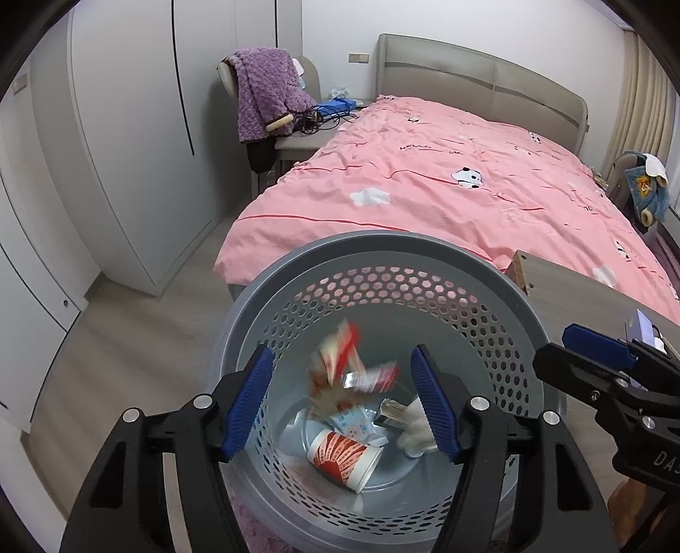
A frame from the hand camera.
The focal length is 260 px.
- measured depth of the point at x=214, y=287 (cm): 104.6
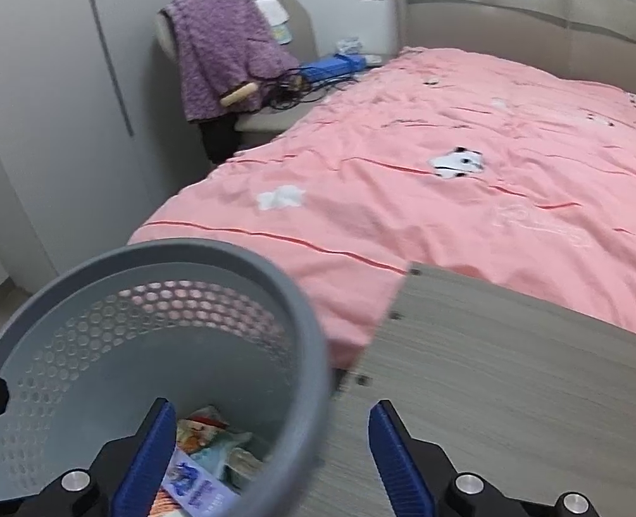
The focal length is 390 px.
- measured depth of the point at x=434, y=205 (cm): 50.5
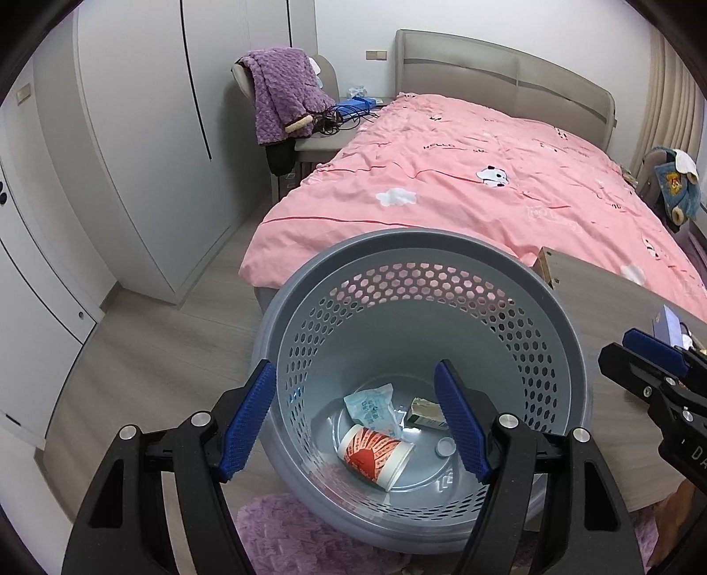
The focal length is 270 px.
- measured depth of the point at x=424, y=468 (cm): 32.9
